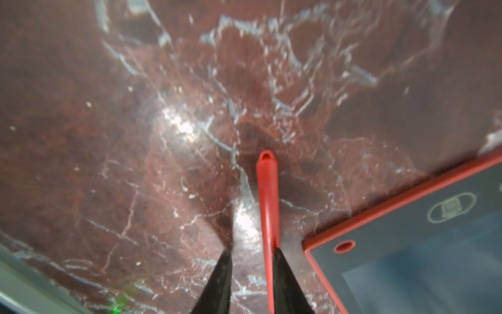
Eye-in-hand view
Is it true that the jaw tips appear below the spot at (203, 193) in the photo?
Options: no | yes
yes

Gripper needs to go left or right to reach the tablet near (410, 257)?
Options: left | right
right

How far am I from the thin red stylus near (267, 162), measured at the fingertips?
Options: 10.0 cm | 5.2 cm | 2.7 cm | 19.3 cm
5.2 cm

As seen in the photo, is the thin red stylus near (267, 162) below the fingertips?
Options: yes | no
no

